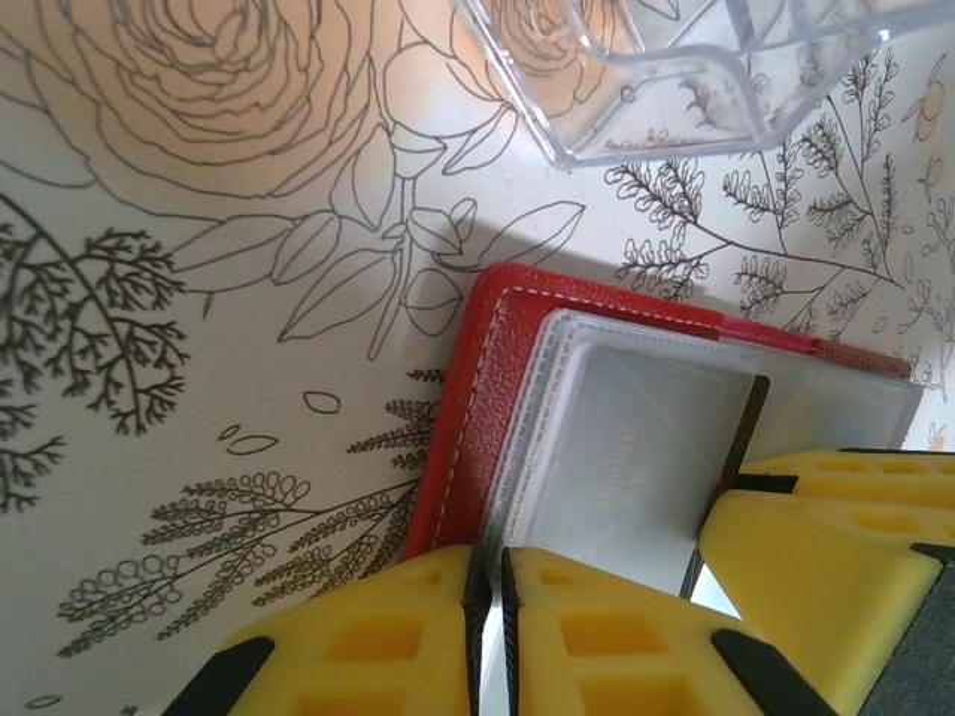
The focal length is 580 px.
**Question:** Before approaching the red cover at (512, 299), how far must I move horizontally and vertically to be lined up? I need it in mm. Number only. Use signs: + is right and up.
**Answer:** [2, 43]

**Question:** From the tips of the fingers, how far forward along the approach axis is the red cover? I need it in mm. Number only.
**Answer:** 8

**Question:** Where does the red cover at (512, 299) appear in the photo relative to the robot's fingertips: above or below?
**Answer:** above

